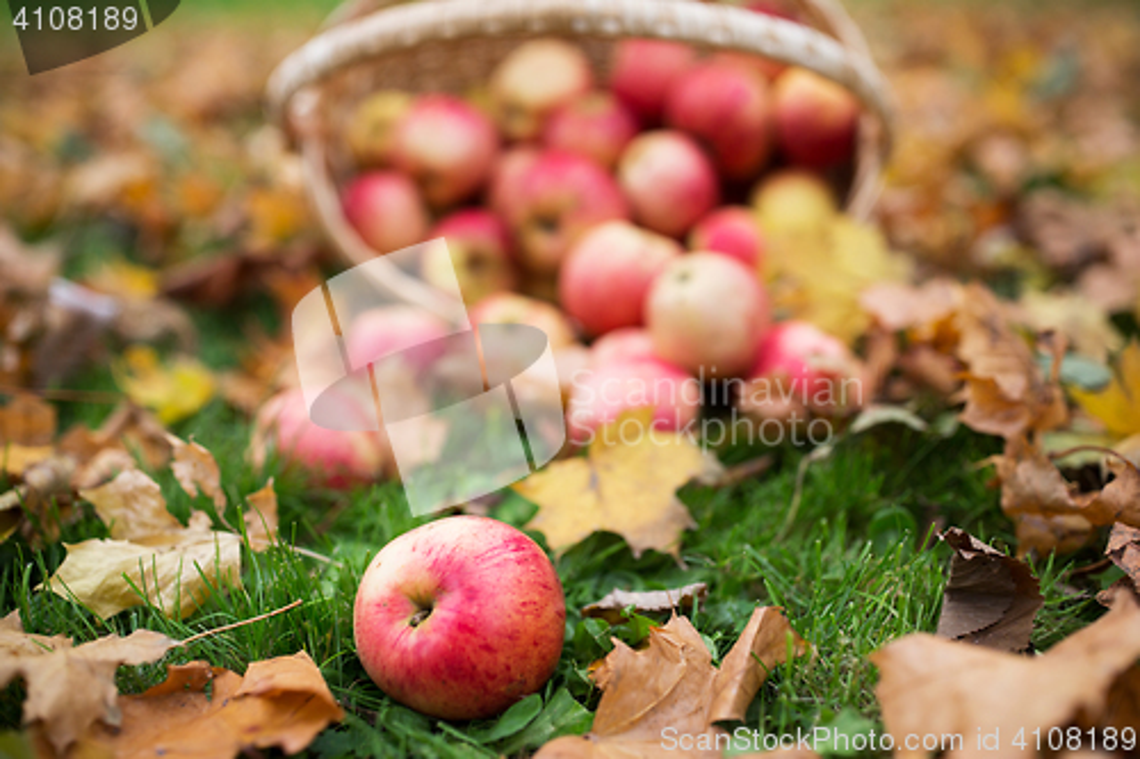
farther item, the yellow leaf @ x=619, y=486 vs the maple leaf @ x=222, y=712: the yellow leaf
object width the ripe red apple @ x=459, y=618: 7 cm
